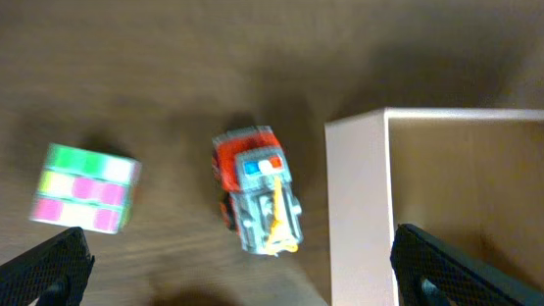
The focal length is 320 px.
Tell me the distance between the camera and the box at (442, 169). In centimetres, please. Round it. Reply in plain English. Estimated at 36 centimeters.
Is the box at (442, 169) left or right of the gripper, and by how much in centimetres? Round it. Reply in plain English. 22 centimeters to the right, approximately.
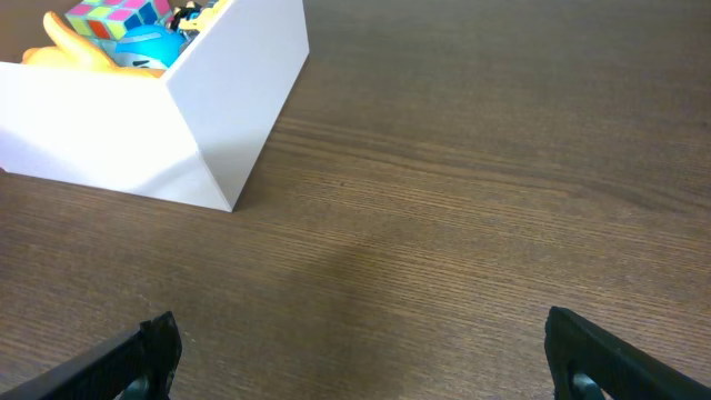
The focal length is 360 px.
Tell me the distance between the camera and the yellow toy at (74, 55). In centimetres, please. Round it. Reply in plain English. Estimated at 23 centimeters.
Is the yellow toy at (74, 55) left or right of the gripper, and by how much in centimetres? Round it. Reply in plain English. 18 centimeters to the left, approximately.
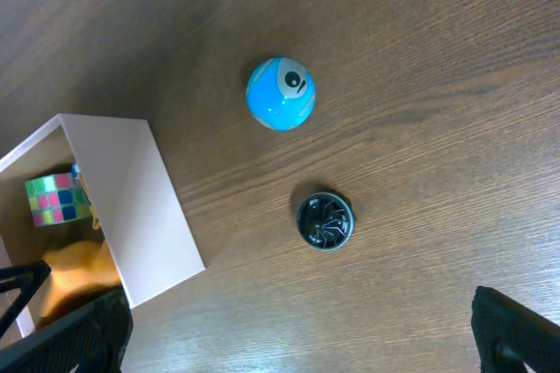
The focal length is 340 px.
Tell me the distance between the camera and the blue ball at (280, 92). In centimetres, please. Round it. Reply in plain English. Estimated at 27 centimeters.
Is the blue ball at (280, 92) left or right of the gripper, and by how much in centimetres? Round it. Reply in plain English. 1 centimeter to the left, approximately.
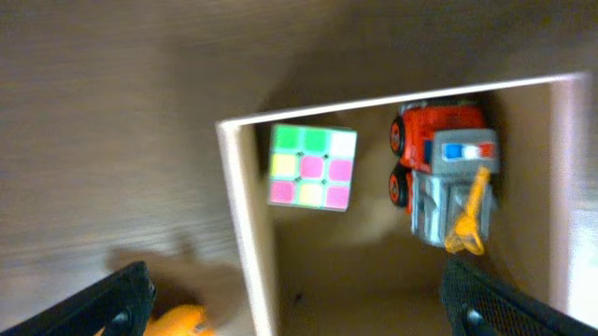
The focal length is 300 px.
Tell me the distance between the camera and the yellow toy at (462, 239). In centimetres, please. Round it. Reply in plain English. Estimated at 20 centimeters.
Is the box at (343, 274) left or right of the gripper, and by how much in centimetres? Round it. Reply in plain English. 4 centimeters to the right, approximately.
